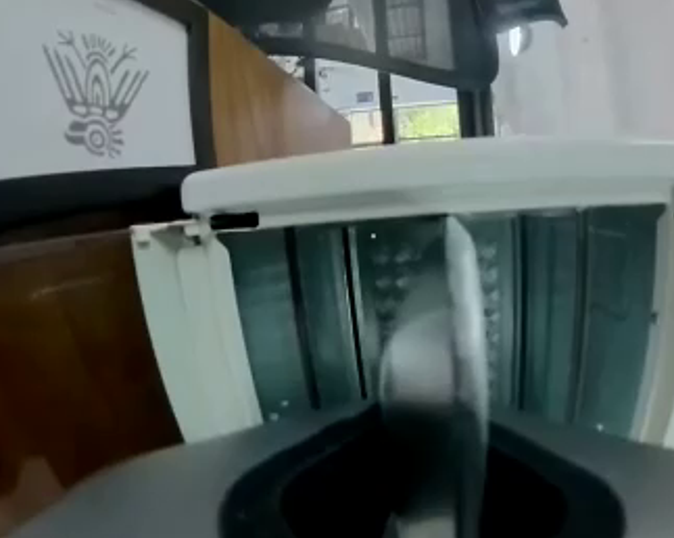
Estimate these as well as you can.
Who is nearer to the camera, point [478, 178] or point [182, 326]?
Looks like point [478, 178].
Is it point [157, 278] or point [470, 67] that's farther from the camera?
That's point [470, 67].
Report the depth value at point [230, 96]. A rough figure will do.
Point [230, 96] sits about 20 cm away.
